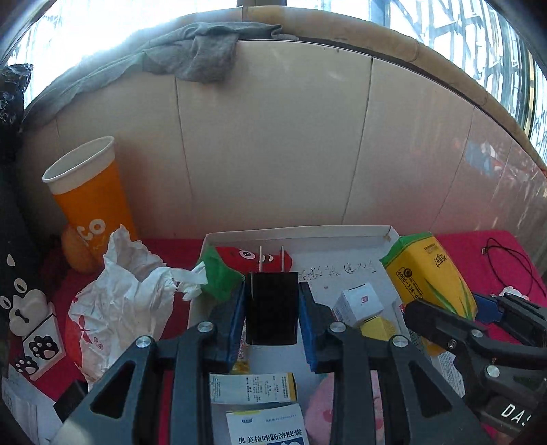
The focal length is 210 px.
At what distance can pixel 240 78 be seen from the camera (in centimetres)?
16.0

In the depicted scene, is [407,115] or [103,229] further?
[407,115]

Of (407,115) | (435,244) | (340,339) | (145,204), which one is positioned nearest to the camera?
(340,339)

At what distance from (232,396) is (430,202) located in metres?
0.364

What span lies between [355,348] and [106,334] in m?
0.157

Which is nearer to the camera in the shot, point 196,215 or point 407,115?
point 407,115

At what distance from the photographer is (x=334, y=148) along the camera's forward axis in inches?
8.42

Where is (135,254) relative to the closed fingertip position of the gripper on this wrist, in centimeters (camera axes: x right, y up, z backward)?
(-11.2, 1.6, -1.6)

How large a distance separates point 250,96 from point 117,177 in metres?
0.156

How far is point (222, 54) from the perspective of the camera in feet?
0.420

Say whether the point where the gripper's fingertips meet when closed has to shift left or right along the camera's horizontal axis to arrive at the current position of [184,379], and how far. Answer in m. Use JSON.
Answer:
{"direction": "left", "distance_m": 0.027}

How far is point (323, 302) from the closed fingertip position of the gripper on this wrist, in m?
0.117

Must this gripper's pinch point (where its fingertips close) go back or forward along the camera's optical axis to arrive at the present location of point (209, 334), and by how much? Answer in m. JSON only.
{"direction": "back", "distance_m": 0.057}

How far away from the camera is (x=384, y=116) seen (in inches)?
7.33

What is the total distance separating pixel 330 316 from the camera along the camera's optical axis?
90 mm

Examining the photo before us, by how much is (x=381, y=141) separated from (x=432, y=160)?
100 mm

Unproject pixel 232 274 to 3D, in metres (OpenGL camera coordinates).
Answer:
(-0.034, -0.038, -0.180)

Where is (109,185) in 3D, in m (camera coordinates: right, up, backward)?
(-0.154, 0.043, -0.153)

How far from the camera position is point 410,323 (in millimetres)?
91

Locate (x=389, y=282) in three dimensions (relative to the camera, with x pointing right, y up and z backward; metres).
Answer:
(0.155, -0.067, -0.240)

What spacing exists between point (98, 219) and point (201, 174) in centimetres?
12.5

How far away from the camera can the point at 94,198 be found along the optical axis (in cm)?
14.0

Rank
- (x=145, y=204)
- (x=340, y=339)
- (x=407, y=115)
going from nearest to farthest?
1. (x=340, y=339)
2. (x=407, y=115)
3. (x=145, y=204)

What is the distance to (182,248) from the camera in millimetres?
276

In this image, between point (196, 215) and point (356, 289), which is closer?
point (356, 289)

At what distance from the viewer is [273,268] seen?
0.691 feet

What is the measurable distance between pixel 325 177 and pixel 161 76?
216mm
